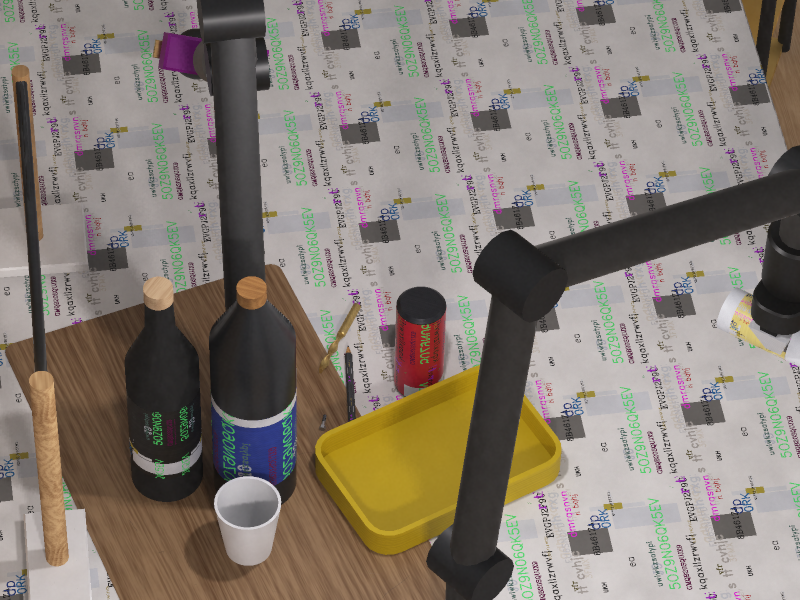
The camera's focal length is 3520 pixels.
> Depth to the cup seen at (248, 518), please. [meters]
3.67 meters
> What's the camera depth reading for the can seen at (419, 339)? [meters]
3.72 meters
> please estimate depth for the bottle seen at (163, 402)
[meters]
3.58 meters
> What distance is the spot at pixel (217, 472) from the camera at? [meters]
3.69 meters
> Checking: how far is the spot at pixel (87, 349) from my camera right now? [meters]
3.84 meters
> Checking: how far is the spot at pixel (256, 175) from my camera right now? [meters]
3.55 meters
